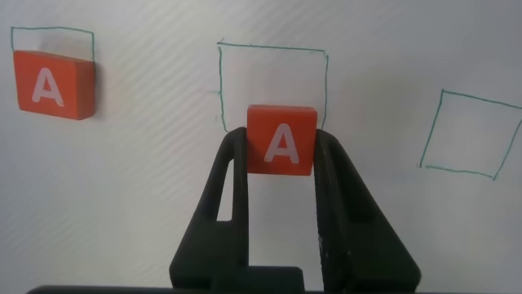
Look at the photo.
### How far should the jaws open to grab the block at pixel [280, 125] (centimetres)?
3.0 cm

### I'd like the distance from the camera to the block at pixel [280, 125]. (Unit: centimetres)
11.5 cm

